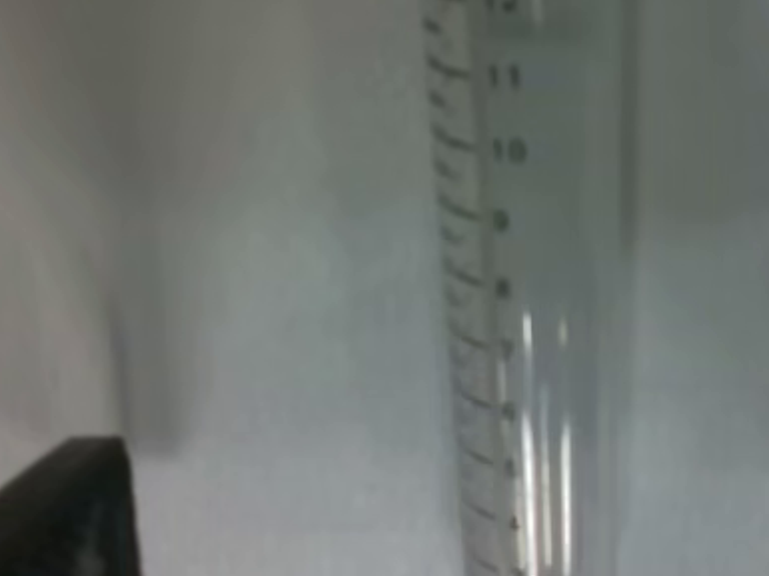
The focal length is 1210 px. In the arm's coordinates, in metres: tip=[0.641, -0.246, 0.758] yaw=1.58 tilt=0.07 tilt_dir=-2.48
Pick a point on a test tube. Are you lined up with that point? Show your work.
Test tube: at (524, 229)
Going straight down, the gripper lands at: (522, 469)
Gap right in the image ≈ -0.001 m
Gap up in the image ≈ 0.027 m
Image right, in the arm's axes = (cos(yaw), sin(yaw)) = (cos(1.58), sin(1.58)) = (-0.009, 1.000)
Image up, in the arm's axes = (-sin(yaw), cos(yaw)) = (-1.000, -0.009)
Move = gap right × image right + gap up × image up = -0.001 × (-0.009, 1.000) + 0.027 × (-1.000, -0.009) = (-0.027, -0.001) m
Target = tip + move = (0.641, -0.246) + (-0.027, -0.001) = (0.614, -0.247) m
Distance to move = √((-0.027)² + (-0.001)²) = 0.027 m
Lined up (within 0.02 m)? 0.027 ≥ 0.02, so no
